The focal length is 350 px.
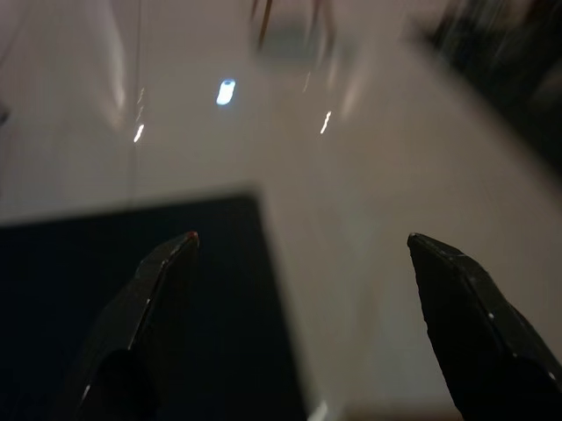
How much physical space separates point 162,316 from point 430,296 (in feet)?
0.223

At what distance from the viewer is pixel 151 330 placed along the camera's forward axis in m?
0.071

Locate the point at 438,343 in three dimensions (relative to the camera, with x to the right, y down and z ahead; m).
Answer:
(0.039, 0.033, 0.086)

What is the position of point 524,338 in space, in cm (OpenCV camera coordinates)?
(4.6, 2.4, 6.6)

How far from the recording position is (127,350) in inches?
2.49

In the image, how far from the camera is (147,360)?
6.9cm

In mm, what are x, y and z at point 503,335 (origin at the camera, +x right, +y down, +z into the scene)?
(43, 24, 67)

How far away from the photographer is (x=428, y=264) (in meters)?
0.093

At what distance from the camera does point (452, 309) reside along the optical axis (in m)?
0.082

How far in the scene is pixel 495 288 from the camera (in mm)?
76

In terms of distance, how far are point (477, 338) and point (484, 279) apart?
0.53 inches

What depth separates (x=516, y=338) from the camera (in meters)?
0.066

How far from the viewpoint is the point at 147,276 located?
0.078m

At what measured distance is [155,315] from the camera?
7.3 centimetres
